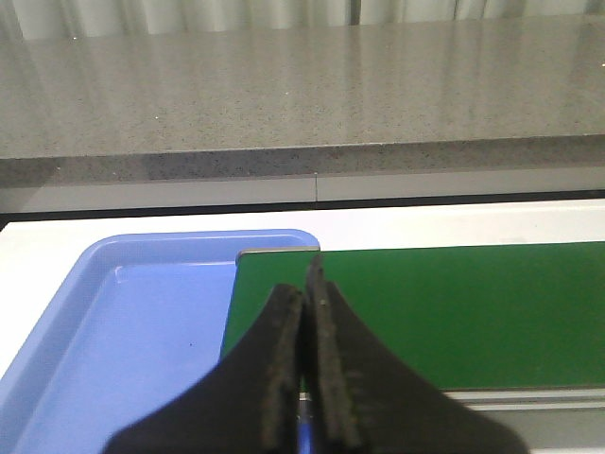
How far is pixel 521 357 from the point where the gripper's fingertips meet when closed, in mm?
271

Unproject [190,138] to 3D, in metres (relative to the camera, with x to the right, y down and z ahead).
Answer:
(-0.141, -0.087, 0.586)

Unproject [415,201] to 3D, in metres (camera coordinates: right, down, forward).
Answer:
(0.147, -0.008, 0.610)

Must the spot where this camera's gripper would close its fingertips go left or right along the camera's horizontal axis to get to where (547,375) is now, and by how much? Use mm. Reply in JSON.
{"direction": "right", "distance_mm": 164}

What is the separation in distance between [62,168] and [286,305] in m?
0.56

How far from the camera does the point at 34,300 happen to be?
0.49 meters

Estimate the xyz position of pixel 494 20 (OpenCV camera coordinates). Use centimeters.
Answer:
(42.5, -41.7, 104.5)

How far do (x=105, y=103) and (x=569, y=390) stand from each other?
0.67 metres

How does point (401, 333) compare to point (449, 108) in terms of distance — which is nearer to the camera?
point (401, 333)

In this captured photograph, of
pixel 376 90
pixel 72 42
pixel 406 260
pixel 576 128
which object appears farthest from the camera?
pixel 72 42

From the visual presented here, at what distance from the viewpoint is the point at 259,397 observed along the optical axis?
0.06 m

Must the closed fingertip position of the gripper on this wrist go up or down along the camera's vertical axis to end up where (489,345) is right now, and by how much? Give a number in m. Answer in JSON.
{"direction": "down", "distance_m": 0.066}

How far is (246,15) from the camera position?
1.05 m

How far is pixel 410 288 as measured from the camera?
388mm

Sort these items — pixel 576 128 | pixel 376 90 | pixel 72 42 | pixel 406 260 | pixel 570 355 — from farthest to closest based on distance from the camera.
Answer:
pixel 72 42, pixel 376 90, pixel 576 128, pixel 406 260, pixel 570 355

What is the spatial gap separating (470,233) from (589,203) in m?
0.17

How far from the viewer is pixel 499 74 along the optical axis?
2.455 feet

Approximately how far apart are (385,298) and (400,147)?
0.24 m

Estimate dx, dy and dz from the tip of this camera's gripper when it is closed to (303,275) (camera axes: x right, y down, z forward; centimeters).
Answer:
(0.1, 2.6, 28.7)

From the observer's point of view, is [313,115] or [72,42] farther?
[72,42]

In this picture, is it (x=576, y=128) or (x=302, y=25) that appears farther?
(x=302, y=25)

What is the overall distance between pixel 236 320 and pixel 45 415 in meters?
0.17

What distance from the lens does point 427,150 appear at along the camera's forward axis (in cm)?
56.3

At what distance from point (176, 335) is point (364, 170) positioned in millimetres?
292

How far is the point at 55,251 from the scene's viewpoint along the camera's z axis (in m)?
0.56

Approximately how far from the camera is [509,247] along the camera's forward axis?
1.395 feet

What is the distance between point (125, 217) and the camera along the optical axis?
61.1 centimetres
